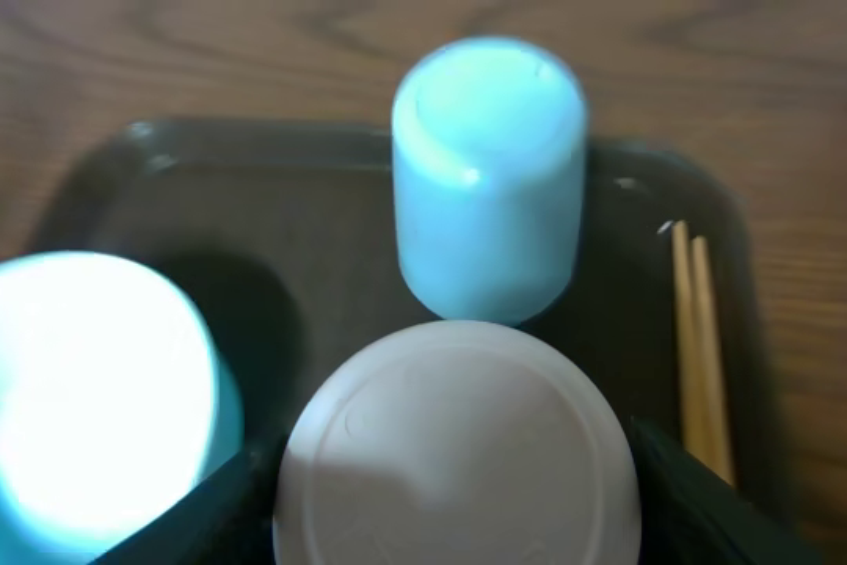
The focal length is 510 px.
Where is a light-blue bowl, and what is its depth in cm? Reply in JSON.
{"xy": [77, 391], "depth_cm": 19.4}
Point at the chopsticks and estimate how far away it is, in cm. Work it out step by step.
Pixel: (701, 353)
Endpoints: (679, 356), (721, 352)
Apparent size = sqrt((721 - 679)^2 + (356 - 352)^2) = 42 px
Physical size: about 1.5 cm
Depth = focal length * physical size / apparent size = 510 * 1.5 / 42 = 18.2 cm
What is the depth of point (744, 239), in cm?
21.8
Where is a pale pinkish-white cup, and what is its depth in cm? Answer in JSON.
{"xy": [458, 440], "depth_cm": 7.6}
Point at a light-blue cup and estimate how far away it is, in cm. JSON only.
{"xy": [487, 165], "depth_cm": 13.9}
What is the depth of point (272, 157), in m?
0.245
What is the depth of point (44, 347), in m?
0.189
